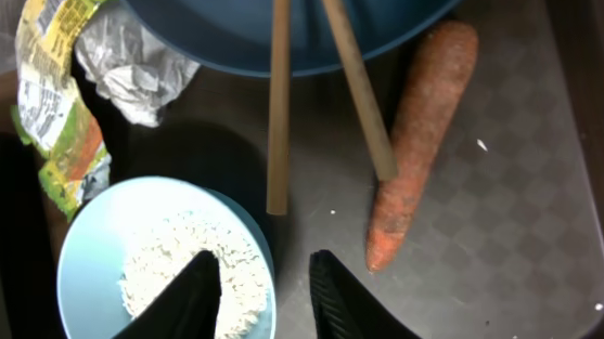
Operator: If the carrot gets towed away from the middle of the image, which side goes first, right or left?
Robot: right
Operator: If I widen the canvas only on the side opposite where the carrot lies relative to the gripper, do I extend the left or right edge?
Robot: left
